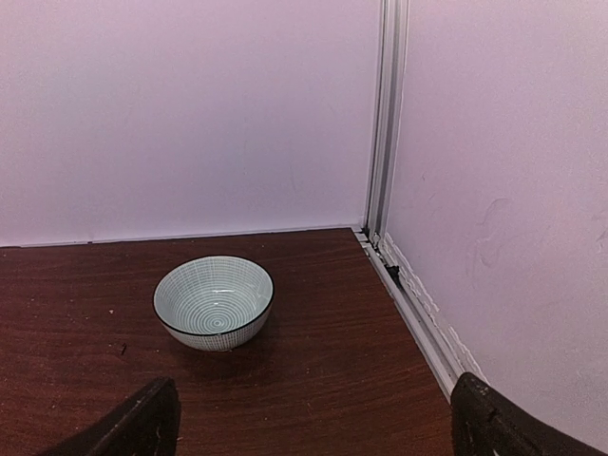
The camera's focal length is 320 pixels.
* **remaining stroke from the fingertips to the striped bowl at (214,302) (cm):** 19
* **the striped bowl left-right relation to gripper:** left
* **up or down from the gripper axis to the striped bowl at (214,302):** down
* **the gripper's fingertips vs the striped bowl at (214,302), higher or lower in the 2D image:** lower
